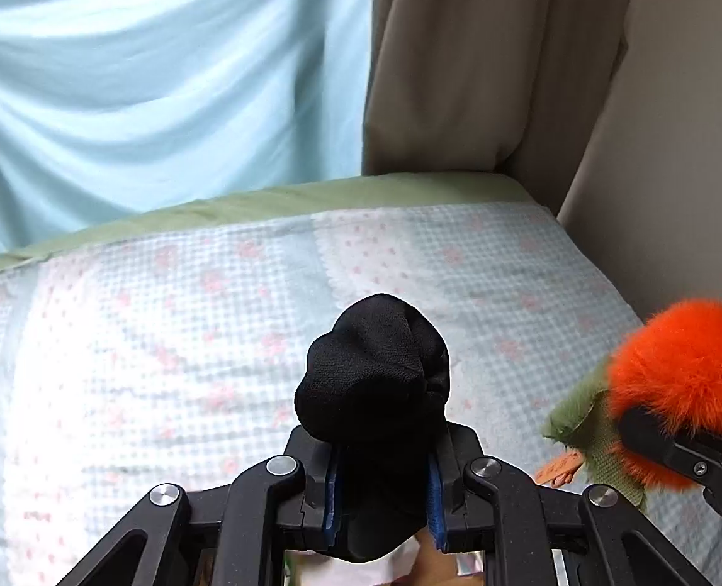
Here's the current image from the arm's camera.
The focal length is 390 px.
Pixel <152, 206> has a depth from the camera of 93.7 cm.
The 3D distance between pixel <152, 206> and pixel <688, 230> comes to 130.2 cm.
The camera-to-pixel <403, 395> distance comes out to 8.1 cm.
